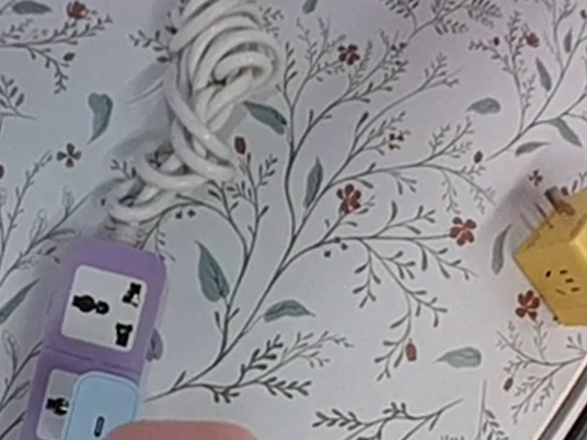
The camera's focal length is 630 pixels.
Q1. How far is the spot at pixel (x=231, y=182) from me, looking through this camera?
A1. 33.7 centimeters.

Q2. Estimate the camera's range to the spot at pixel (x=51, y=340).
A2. 26.9 centimeters.

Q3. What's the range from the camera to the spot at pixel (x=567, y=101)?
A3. 41.2 centimeters.

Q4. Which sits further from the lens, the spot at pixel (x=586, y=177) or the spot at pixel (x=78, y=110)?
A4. The spot at pixel (x=586, y=177).

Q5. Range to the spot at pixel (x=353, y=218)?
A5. 35.2 centimeters.

